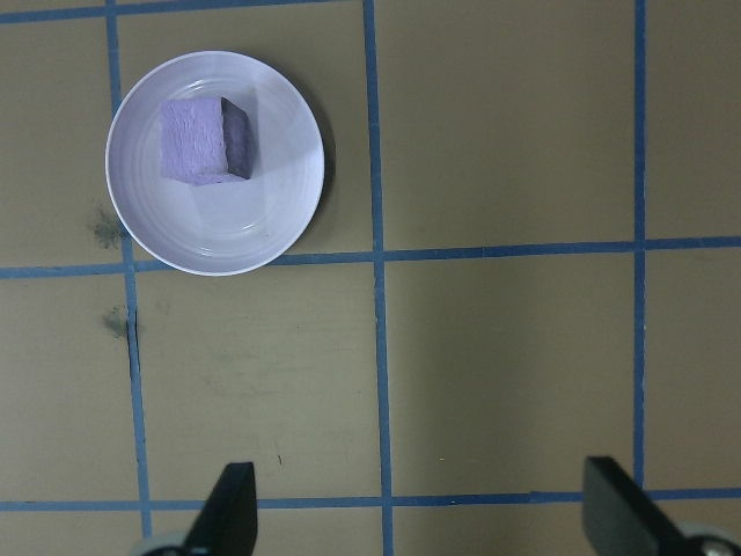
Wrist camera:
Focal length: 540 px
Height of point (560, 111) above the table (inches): 0.0
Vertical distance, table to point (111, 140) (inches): 1.0
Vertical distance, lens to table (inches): 19.9
